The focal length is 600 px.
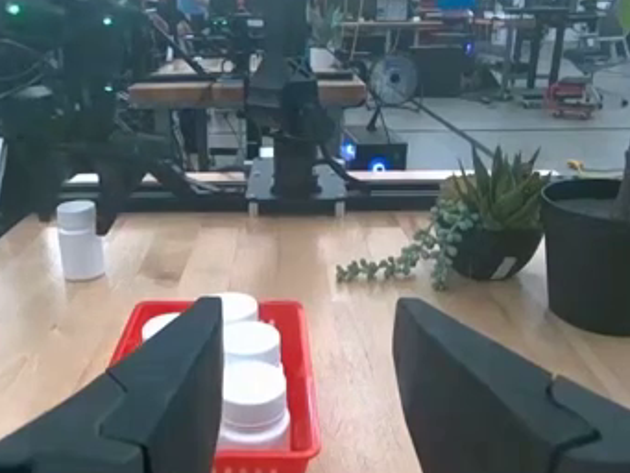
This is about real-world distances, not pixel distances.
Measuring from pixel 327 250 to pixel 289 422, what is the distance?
1.129 feet

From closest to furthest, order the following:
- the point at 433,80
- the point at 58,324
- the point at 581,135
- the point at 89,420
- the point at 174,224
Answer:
the point at 89,420, the point at 58,324, the point at 174,224, the point at 581,135, the point at 433,80

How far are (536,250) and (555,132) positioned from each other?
12.298ft

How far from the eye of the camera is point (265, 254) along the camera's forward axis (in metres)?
0.625

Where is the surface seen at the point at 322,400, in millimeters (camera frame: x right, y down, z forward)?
(4, 108, 398)

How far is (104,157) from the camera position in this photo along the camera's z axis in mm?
525

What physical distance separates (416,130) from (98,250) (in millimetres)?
3494

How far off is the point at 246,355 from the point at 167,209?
47.8cm

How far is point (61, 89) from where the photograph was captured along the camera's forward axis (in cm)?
50.6

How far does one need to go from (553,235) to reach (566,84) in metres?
4.471

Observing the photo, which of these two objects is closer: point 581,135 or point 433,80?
point 581,135

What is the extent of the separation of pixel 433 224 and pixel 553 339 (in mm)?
158

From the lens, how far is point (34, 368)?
0.412m

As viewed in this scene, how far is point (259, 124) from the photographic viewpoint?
73.2cm

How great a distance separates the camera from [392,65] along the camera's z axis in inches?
167.90

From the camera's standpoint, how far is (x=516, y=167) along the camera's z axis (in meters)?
0.549

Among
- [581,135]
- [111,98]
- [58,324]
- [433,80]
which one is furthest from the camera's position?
[433,80]

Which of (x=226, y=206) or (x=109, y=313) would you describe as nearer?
(x=109, y=313)

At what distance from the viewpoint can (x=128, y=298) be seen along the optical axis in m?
0.520

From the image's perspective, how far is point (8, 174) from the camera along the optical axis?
70.1 centimetres

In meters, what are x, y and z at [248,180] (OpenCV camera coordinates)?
(-0.089, -0.074, 0.787)

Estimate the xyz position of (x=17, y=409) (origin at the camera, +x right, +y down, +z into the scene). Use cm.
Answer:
(-19.3, 11.2, 36.9)

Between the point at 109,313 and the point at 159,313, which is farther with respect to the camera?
the point at 109,313
